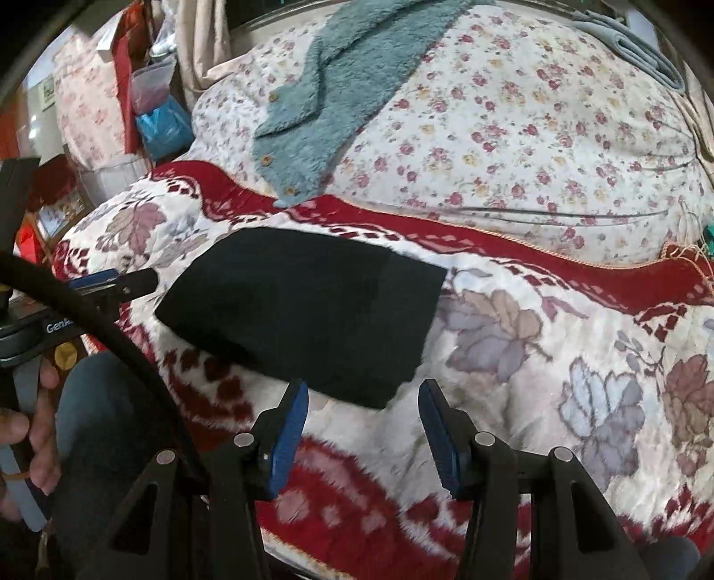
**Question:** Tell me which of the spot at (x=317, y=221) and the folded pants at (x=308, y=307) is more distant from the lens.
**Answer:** The spot at (x=317, y=221)

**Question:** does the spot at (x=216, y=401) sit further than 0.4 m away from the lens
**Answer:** Nope

